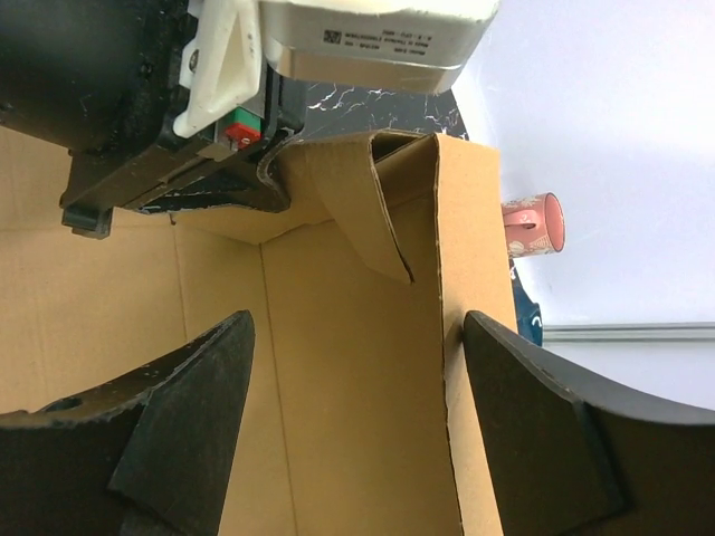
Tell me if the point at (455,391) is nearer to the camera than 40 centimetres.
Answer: yes
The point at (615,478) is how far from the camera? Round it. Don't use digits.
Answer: six centimetres
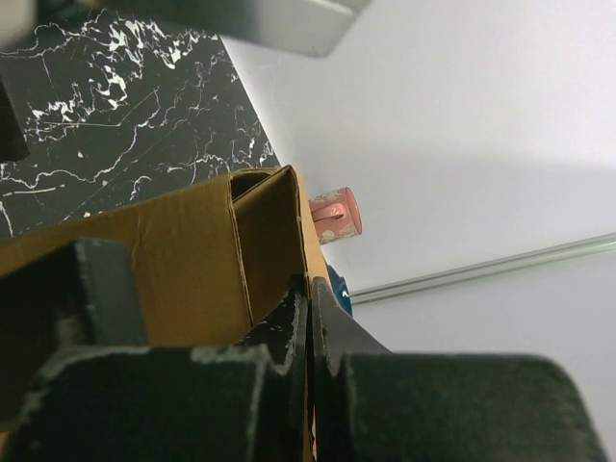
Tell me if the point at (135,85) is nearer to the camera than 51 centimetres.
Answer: yes
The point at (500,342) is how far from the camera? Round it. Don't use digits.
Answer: seventy centimetres
